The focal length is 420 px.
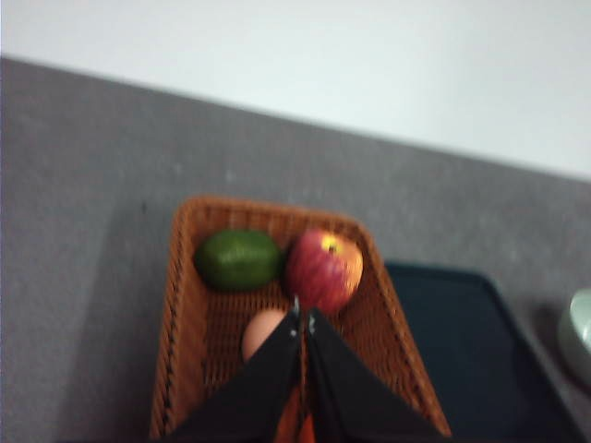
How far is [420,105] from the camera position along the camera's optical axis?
2.485 feet

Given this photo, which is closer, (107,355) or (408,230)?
(107,355)

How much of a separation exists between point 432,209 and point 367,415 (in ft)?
1.960

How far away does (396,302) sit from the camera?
1.244 ft

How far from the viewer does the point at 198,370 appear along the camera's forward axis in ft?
1.047

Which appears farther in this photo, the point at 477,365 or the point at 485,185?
the point at 485,185

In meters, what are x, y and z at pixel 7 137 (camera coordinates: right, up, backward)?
(-0.335, 0.093, -0.471)

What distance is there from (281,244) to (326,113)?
0.376 meters

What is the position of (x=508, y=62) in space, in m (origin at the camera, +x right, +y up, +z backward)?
(0.345, 0.273, -0.725)

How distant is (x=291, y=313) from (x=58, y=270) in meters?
0.325

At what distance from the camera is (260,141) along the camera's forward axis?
635 mm

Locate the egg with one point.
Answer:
(260, 333)

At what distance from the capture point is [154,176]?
0.499 m

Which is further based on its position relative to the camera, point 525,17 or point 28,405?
point 525,17

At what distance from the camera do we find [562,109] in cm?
81.3

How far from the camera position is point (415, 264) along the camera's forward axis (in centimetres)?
52.6

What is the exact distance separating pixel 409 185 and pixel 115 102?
1.489 ft

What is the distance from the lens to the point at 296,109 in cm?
72.3
